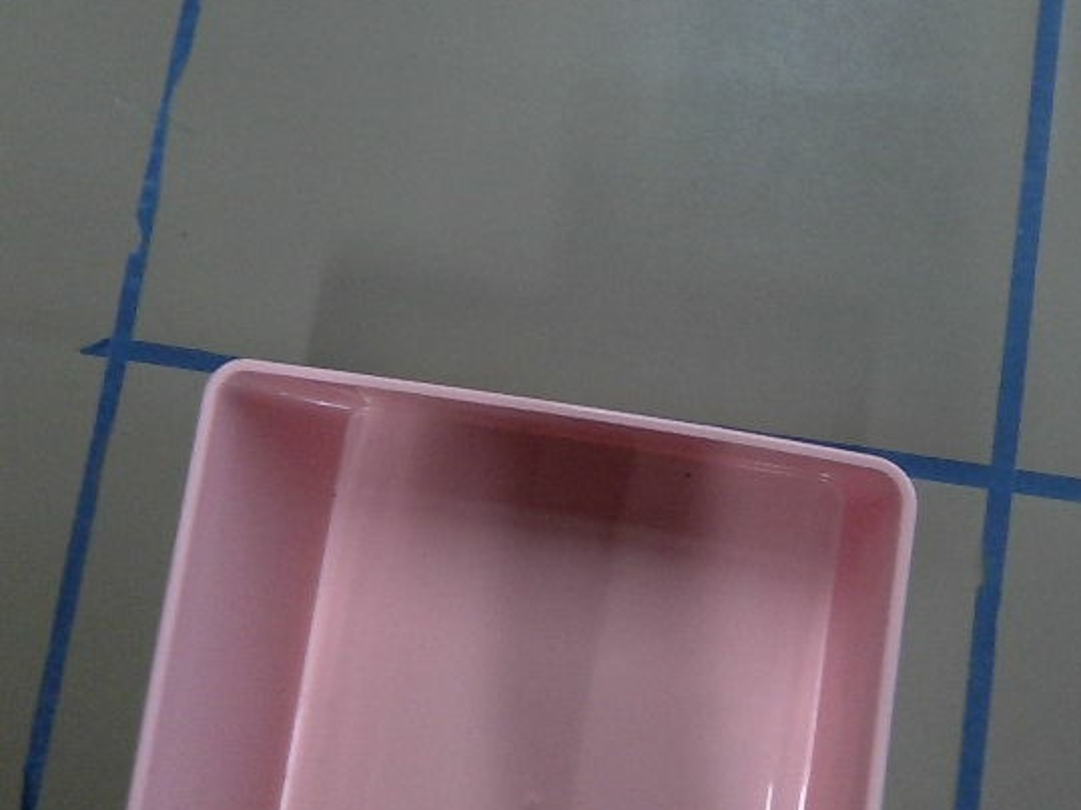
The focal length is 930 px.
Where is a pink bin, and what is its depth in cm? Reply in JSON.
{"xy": [452, 604], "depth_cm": 40.8}
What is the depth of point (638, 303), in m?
0.420
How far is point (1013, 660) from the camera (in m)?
0.387
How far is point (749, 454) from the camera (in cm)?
36.0
